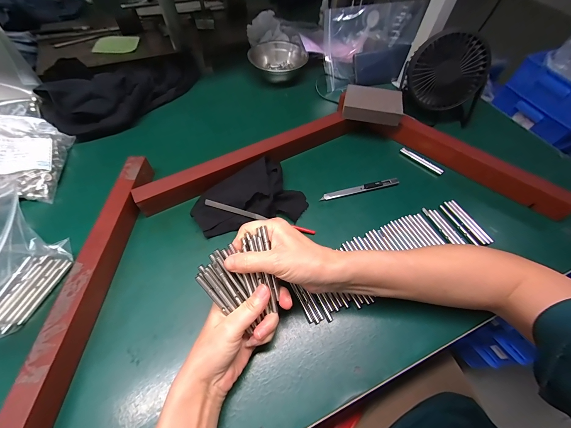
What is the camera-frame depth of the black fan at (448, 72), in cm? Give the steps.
Edges: (462, 30), (462, 127)
True span across the view: about 17.9 cm
Span in the image = 127 - 30 = 97 px
Focal length: about 260 px
Distance from the camera = focal length * true span / span in the image = 260 * 17.9 / 97 = 48.0 cm
